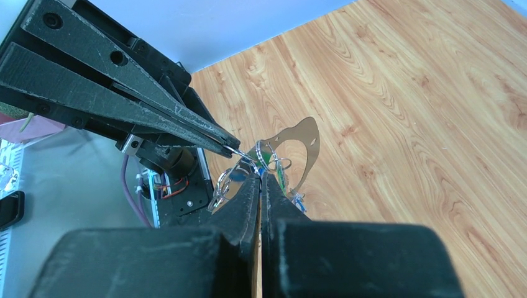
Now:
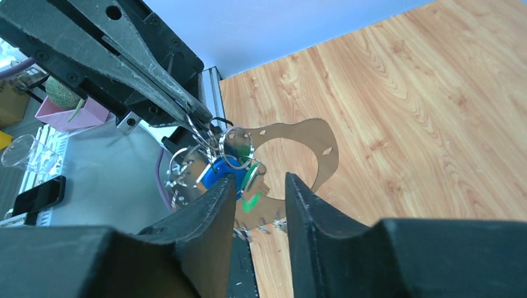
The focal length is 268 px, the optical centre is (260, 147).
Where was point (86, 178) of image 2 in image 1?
[48, 191]
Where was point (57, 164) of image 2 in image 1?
[13, 179]
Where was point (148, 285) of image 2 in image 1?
on the gripper
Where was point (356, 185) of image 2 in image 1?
[330, 172]
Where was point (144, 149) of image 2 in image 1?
[111, 154]
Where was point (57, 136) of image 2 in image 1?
[10, 149]
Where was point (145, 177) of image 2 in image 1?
[113, 184]
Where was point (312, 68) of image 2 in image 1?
[279, 58]
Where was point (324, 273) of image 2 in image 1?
on the gripper
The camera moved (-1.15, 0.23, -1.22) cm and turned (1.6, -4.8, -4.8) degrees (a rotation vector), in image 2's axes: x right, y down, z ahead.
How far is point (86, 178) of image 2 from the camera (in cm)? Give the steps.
Match in image 1: (48, 191)
Lens distortion: small
Without the rotation = (48, 191) rotated by (-1.6, 4.8, 4.8) degrees = (79, 180)
Disparity in x = 79 - 86 = -7 px, too small to triangulate
Depth by eye ≈ 66.5 cm
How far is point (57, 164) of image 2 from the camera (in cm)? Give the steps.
Match in image 1: (13, 179)
Lens distortion: small
Without the rotation = (13, 179) rotated by (-1.6, 4.8, 4.8) degrees = (49, 166)
Disparity in x = 49 - 57 = -8 px, too small to triangulate
Depth by eye ≈ 70.8 cm
